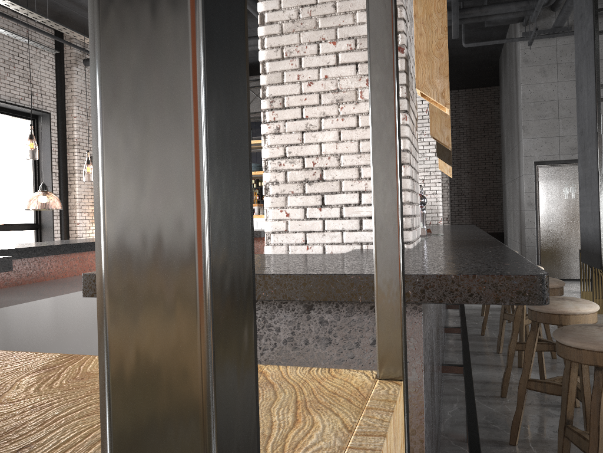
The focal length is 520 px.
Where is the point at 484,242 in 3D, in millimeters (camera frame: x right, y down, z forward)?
(1079, 155, 3070)

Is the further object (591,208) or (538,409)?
(591,208)

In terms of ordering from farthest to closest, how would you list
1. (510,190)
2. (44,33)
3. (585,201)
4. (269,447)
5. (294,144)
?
(510,190), (44,33), (585,201), (294,144), (269,447)

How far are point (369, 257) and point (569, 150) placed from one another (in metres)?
8.05

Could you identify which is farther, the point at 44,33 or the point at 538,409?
the point at 44,33

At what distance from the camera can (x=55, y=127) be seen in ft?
32.9

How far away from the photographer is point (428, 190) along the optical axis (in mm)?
9544

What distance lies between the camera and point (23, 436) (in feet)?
1.82

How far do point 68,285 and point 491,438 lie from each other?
11.0 feet

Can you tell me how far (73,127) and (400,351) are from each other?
1063 cm

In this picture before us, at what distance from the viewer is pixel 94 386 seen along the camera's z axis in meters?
0.72

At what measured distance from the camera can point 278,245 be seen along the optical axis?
9.59 ft

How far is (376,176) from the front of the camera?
0.71 m

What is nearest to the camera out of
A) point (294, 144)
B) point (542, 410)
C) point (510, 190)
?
point (294, 144)

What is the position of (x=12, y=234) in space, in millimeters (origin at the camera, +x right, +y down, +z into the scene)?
(-5191, 334, 9363)

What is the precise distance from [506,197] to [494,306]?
233 inches

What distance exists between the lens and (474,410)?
8.77 ft

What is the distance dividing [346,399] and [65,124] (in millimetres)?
10779

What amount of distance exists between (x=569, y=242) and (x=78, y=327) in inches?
321

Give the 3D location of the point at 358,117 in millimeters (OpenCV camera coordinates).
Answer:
(308, -528, 2797)

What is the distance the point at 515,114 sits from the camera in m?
10.0

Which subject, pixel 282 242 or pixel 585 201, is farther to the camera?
pixel 585 201

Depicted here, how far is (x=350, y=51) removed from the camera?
9.20 feet
